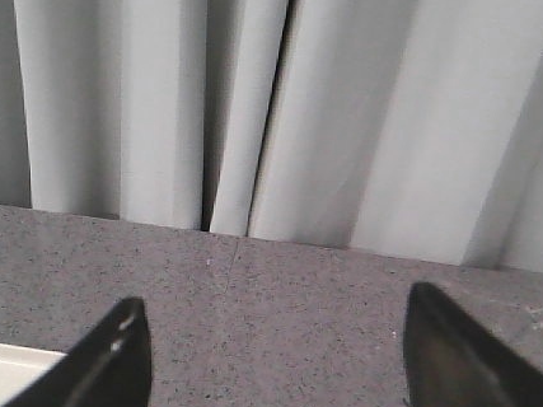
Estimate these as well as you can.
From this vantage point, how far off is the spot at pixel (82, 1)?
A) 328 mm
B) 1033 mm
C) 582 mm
C)
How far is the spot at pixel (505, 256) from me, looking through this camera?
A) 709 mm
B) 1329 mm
A)
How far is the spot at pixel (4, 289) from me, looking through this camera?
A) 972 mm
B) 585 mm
B)
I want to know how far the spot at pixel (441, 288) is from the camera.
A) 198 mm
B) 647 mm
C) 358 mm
B)
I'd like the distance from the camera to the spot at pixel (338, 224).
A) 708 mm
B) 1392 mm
A)
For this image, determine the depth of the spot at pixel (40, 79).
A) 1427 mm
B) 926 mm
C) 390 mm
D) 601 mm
D)
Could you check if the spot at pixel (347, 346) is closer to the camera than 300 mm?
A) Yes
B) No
B)
